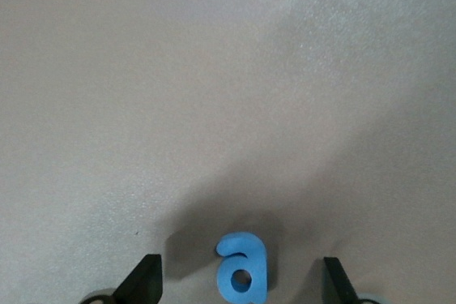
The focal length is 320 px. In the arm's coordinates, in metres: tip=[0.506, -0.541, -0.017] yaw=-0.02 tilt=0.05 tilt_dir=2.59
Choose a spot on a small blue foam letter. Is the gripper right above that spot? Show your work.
Small blue foam letter: at (244, 250)
Where the gripper would land: (241, 275)
Offset right in the picture: about 0.004 m
Offset up in the picture: about 0.019 m
Picture right, in the arm's axes = (cos(yaw), sin(yaw)) = (cos(-0.02), sin(-0.02)) = (1.000, -0.020)
Picture up, in the arm's axes = (-sin(yaw), cos(yaw)) = (0.020, 1.000)
Move = offset right * picture right + offset up * picture up = 0.004 * (1.000, -0.020) + 0.019 * (0.020, 1.000) = (0.004, 0.019) m
Target = tip + move = (0.506, -0.541) + (0.004, 0.019) = (0.510, -0.522) m
Distance to move = sqrt(0.004^2 + 0.019^2) = 0.019 m
Lined up (within 0.02 m)? 0.019 < 0.02, so yes
